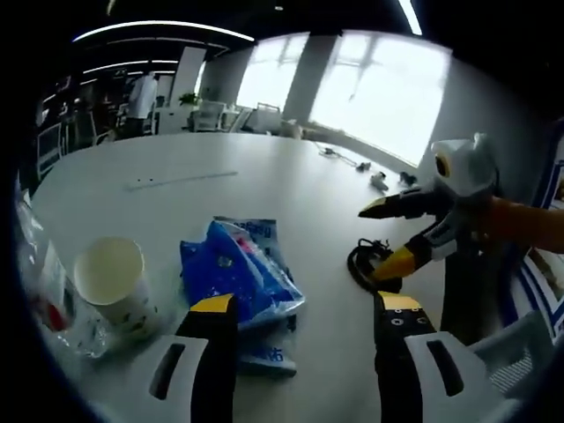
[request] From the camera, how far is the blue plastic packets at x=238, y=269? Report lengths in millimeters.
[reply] 185
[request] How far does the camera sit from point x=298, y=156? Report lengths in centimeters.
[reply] 84.0
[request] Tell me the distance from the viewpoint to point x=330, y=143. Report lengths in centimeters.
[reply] 246.4
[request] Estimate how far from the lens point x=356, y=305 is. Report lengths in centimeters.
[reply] 22.3
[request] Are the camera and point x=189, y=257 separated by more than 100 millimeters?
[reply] Yep.
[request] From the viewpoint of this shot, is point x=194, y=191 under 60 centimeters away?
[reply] Yep.
